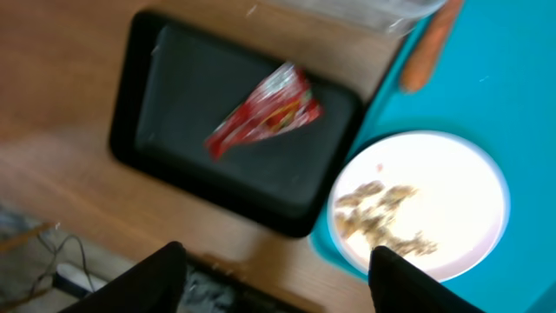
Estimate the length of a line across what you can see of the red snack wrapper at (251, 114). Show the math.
Real size ~ 13.0 cm
Opposite edges: (211, 134), (309, 87)
Apparent size = sqrt((309 - 211)**2 + (134 - 87)**2) = 109 px
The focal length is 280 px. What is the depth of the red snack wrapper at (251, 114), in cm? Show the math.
Distance = focal length * real size / apparent size = 280 * 13.0 / 109 = 33.4 cm
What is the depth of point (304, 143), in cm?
33.8
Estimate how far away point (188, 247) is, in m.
0.409
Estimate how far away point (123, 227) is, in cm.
42.1
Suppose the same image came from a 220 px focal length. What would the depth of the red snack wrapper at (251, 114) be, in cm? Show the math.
Distance = focal length * real size / apparent size = 220 * 13.0 / 109 = 26.2 cm
